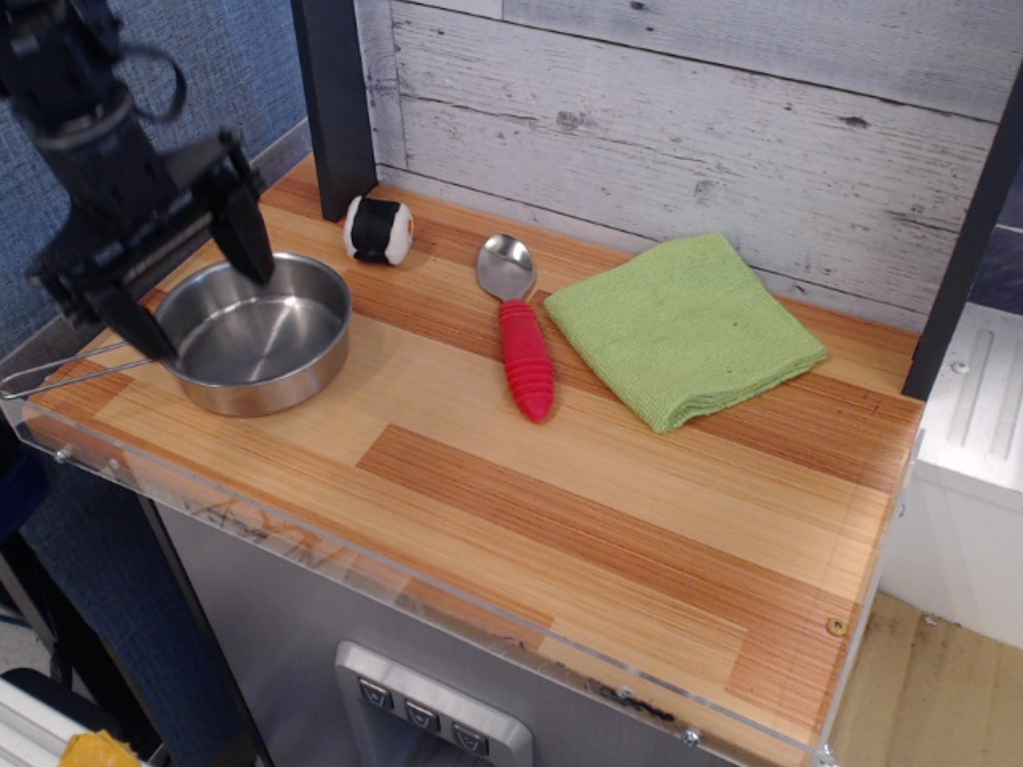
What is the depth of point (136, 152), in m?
0.367
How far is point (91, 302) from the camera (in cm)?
38.3
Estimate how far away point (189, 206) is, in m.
0.409
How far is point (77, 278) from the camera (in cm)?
38.3
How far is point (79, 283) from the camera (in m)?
0.381
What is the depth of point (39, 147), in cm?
34.7
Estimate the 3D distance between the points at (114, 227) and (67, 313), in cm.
3.9
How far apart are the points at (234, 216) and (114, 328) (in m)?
0.067
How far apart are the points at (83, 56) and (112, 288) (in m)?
0.090
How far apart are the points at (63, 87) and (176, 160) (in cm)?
6.8
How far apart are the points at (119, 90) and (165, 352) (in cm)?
11.2
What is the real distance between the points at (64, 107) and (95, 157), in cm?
2.1
